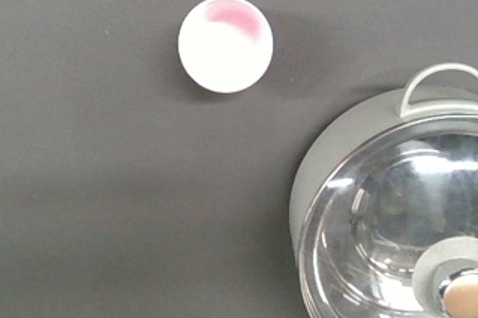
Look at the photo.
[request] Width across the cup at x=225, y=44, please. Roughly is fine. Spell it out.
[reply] eighty-one millimetres
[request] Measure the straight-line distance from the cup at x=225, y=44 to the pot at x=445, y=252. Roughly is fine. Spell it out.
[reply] two hundred fifty-four millimetres
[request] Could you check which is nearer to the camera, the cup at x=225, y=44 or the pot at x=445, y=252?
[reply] the pot
